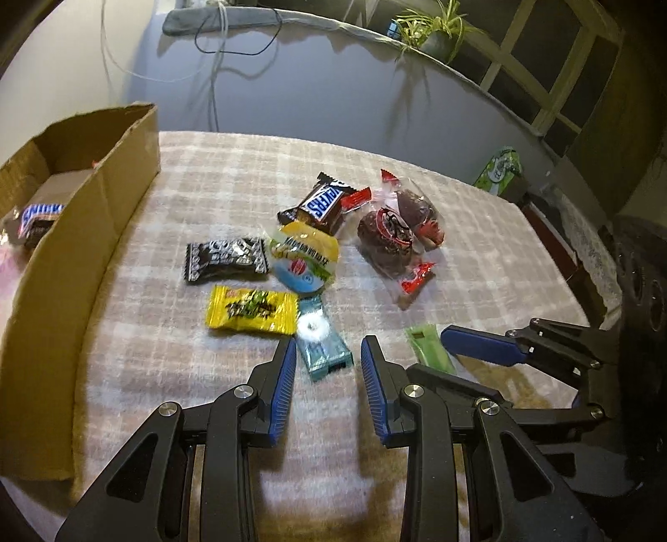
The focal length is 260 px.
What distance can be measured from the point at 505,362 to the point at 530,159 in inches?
43.42

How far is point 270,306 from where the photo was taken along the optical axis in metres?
0.133

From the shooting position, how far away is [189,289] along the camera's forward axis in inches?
5.12

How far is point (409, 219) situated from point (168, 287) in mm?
181

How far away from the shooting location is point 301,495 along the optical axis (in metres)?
0.083

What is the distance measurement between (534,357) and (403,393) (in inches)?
3.98

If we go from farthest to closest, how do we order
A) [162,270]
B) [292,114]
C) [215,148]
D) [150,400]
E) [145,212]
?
[292,114]
[215,148]
[145,212]
[162,270]
[150,400]

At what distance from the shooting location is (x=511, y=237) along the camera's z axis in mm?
305

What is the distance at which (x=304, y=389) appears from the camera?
0.381 ft

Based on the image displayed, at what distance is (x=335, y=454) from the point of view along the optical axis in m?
0.100

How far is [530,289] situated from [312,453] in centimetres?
29.8

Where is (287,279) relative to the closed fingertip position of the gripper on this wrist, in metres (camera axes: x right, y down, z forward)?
(-0.024, -0.034, 0.017)

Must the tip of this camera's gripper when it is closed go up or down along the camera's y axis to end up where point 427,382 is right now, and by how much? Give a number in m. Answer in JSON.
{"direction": "down", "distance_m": 0.018}

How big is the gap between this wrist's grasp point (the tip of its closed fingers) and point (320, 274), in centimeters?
4.2

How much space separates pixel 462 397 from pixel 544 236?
0.914 meters

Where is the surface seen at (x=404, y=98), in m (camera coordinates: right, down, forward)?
(0.211, -0.498, 0.565)

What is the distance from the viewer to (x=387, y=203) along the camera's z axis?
208 mm

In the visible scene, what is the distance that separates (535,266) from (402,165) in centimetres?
24.6

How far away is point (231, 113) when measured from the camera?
535mm

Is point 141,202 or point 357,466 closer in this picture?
point 357,466

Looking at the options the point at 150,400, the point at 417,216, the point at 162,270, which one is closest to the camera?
the point at 150,400

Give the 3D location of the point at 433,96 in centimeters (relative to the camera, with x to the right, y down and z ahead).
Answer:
(30.2, -52.1, 56.2)

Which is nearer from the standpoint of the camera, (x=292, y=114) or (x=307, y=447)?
(x=307, y=447)

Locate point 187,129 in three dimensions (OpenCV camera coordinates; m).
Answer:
(-0.385, -0.403, 0.535)

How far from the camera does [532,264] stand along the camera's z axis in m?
0.285

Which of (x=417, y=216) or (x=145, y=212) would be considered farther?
(x=417, y=216)

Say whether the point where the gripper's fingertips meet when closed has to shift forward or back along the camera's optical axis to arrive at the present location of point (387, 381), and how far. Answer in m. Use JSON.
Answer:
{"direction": "back", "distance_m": 0.045}
